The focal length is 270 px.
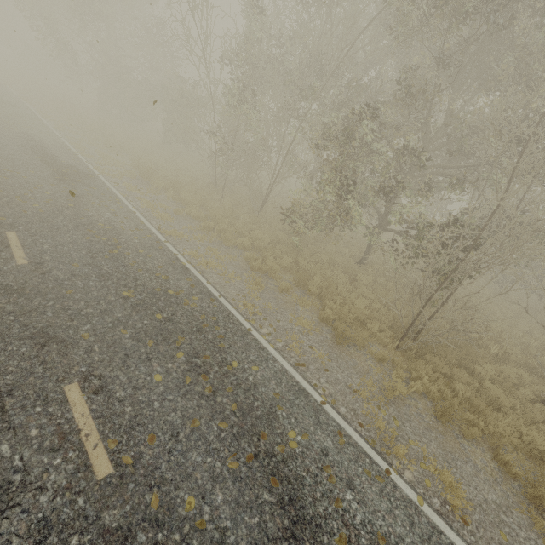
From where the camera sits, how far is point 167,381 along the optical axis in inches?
184

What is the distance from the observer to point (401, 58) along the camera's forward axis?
39.8 feet

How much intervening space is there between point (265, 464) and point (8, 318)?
16.2ft

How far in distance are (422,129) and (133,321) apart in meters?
12.9

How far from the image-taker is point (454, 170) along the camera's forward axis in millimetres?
12867

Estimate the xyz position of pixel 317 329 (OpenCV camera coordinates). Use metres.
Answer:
(1.27, 1.60, 7.72)

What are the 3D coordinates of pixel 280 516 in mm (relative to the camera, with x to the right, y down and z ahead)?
(107, 3219, 3596)

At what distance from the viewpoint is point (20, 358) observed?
4.20 m

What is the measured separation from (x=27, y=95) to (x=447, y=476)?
34.0m

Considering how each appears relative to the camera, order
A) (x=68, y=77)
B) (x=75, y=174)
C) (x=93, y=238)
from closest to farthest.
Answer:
(x=93, y=238) < (x=75, y=174) < (x=68, y=77)

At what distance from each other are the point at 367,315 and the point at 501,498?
16.7ft

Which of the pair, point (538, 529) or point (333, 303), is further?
point (333, 303)

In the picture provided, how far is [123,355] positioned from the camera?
15.8ft

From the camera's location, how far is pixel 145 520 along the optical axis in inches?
123

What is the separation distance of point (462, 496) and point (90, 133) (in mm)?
24250

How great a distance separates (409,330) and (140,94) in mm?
27990

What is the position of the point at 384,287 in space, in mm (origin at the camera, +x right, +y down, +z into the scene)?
(5028, 669, 12234)

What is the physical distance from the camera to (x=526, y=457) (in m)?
6.44

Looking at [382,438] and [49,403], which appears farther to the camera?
[382,438]

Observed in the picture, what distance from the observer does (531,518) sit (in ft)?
16.6

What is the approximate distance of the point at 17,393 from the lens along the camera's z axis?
379cm

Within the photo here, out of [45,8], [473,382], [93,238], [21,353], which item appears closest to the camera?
[21,353]

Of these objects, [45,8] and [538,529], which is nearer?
[538,529]
